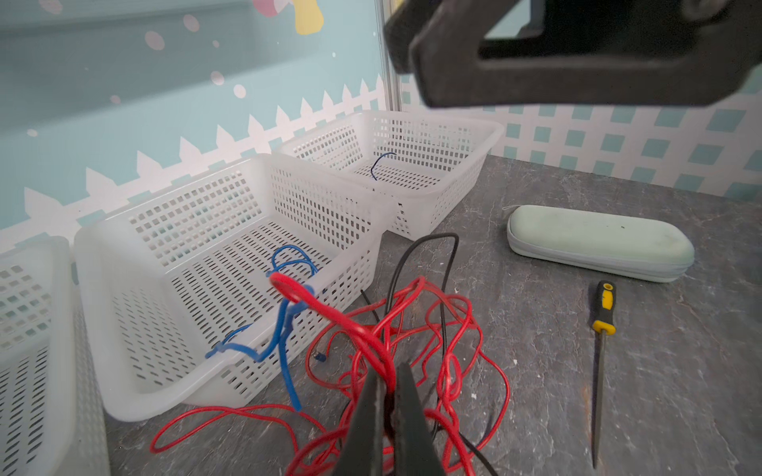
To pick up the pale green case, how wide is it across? 2.7 inches.
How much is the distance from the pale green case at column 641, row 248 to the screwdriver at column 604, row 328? 4.0 inches.
